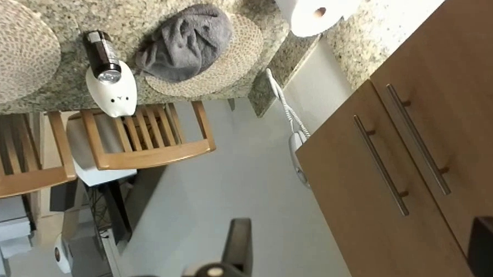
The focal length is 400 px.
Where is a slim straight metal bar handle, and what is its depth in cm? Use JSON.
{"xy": [401, 104], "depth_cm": 65.9}
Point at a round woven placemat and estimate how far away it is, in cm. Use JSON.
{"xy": [0, 40], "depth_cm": 89.1}
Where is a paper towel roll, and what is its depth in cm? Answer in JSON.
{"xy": [311, 12], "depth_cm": 100.2}
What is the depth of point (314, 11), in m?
1.008
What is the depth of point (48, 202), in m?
2.847
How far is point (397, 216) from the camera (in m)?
0.734
